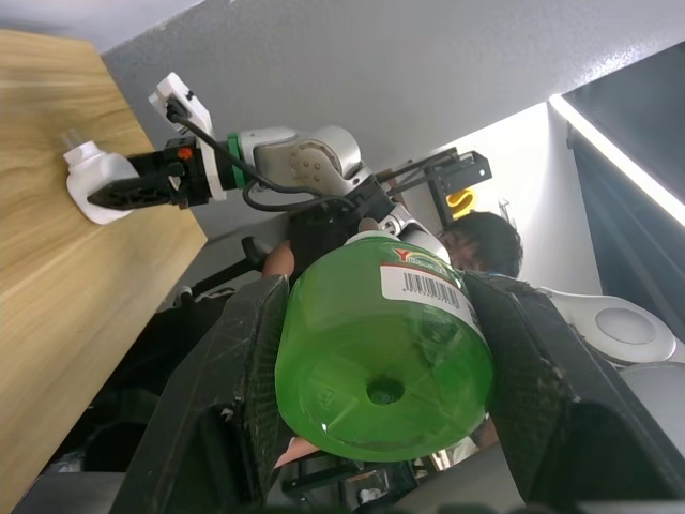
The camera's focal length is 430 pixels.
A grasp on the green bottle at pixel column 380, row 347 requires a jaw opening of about 1.6 inches.
